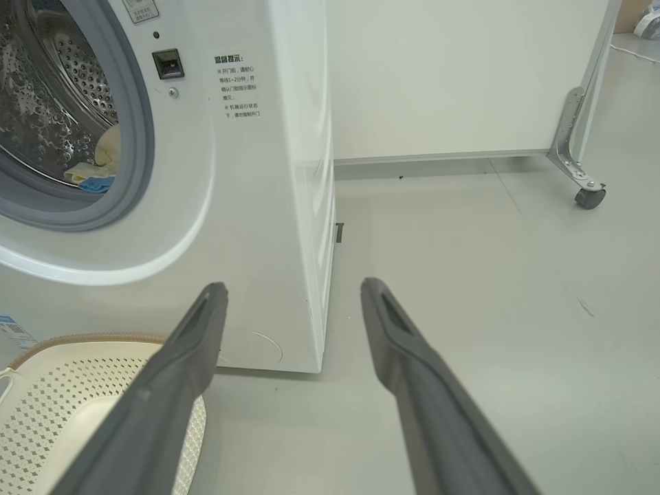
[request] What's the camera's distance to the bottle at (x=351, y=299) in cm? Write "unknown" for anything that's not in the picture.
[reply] unknown
